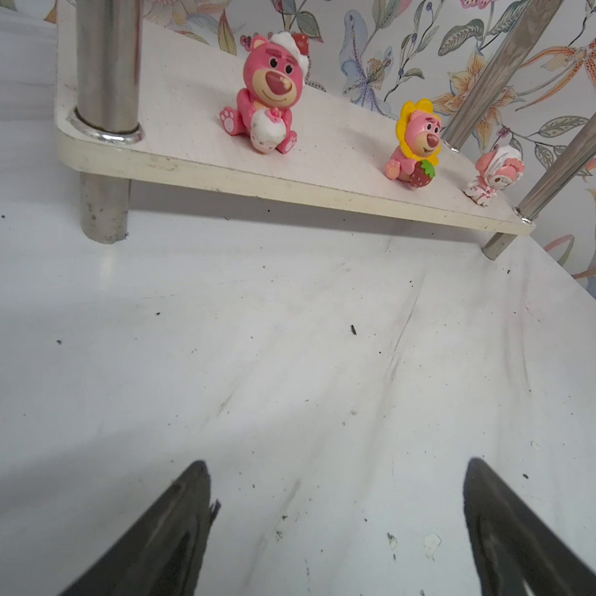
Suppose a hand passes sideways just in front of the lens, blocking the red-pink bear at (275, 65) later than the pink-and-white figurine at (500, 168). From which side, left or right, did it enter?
Right
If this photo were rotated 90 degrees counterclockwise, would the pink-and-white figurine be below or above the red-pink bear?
Above
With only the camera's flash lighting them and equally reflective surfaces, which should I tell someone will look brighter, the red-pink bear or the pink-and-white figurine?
The red-pink bear
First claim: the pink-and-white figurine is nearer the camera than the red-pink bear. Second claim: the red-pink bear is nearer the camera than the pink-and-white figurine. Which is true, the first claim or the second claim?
The second claim
